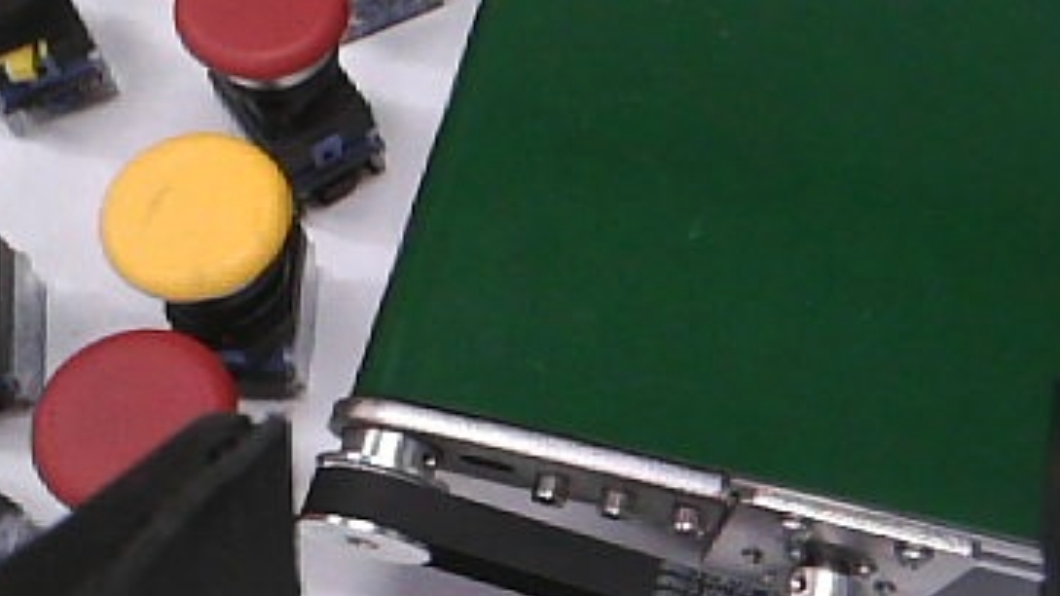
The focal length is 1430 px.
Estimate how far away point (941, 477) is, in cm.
29.0
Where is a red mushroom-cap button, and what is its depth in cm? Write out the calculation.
Pixel: (261, 10)
Edge pixels: (176, 8), (346, 8)
Apparent size = 346 − 176 = 170 px
True size ≈ 3.7 cm
Distance = focal length × true size ÷ apparent size = 1430 × 3.7 ÷ 170 = 31.1 cm
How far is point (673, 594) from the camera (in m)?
0.290
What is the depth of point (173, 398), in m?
0.282
